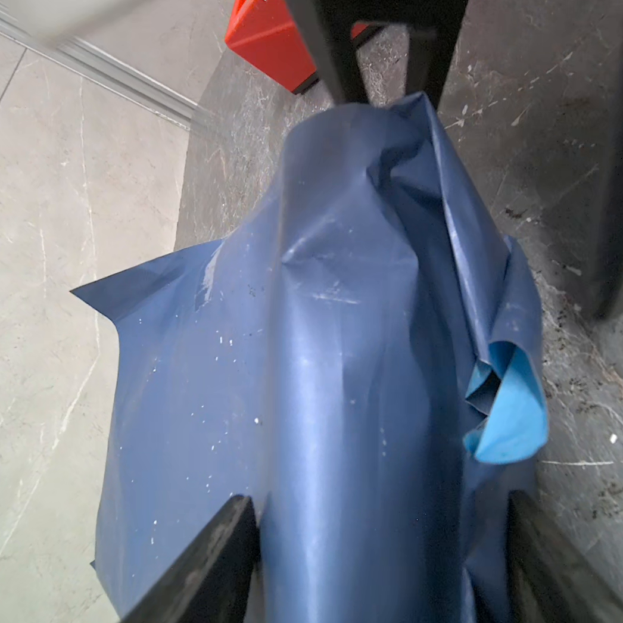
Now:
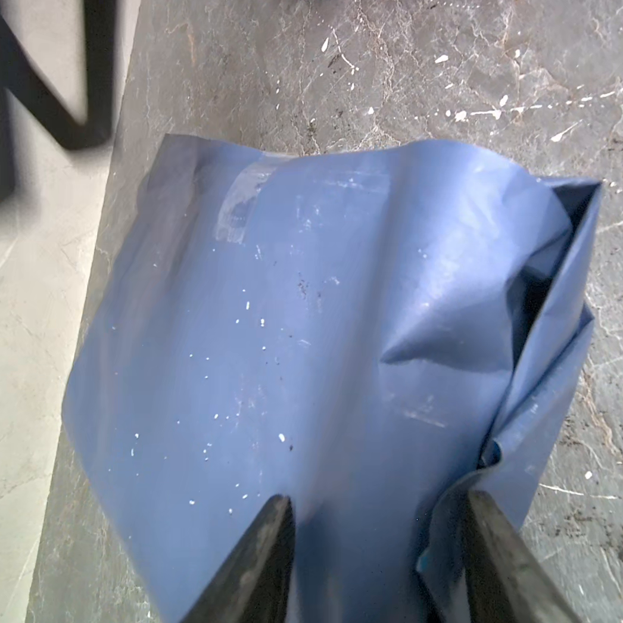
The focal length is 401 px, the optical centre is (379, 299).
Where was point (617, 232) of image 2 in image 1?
[587, 182]
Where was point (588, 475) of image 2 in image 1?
[613, 439]
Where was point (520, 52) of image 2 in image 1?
[471, 66]
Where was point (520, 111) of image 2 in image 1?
[480, 112]
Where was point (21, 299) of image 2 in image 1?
[101, 410]
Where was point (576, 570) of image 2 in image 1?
out of view
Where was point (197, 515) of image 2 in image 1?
hidden
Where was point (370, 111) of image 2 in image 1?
hidden
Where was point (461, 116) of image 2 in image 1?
hidden
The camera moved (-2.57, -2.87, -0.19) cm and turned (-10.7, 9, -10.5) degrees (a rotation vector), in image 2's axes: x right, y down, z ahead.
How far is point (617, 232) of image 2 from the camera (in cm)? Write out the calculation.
In image 1: (587, 182)
Lens distortion: small, but non-square pixels can throw off triangulation
Depth by eye ≈ 13.8 cm
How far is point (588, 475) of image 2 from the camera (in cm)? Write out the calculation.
In image 1: (613, 439)
Lens distortion: small, but non-square pixels can throw off triangulation
Depth by eye ≈ 12.7 cm
